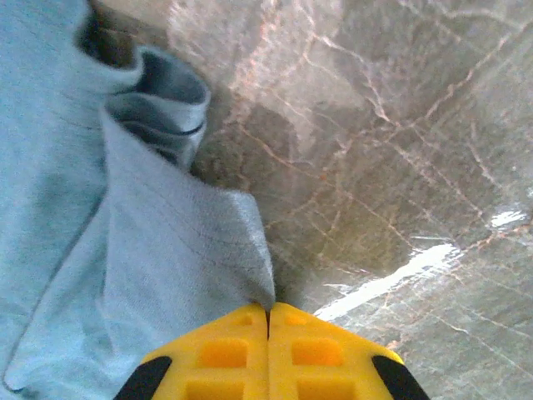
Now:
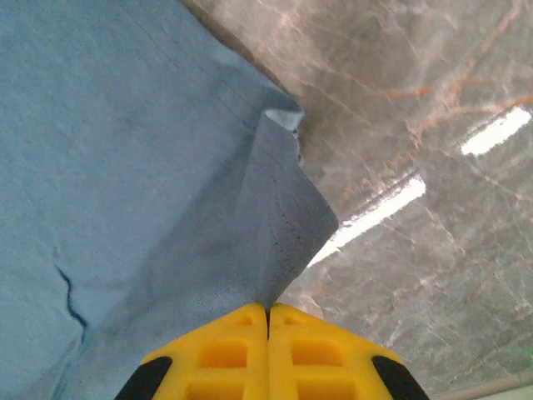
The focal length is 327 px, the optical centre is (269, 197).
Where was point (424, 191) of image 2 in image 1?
out of view
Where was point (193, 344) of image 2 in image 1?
on the gripper
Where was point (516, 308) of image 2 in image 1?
out of view
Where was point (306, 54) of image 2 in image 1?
[465, 303]
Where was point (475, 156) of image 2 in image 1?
out of view
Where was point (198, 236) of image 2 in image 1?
out of view
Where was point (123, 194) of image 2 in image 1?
hidden
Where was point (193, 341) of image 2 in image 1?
on the gripper
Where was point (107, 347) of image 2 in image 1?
out of view
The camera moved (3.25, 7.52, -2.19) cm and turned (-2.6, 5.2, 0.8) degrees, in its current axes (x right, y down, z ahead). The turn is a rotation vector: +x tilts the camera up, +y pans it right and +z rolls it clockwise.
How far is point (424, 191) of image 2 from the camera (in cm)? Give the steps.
In image 1: out of view, so can't triangulate
Depth ~ 12.9 cm
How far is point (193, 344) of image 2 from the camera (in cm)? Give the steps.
In image 1: it moves with the camera, so can't triangulate
Depth ~ 6.8 cm
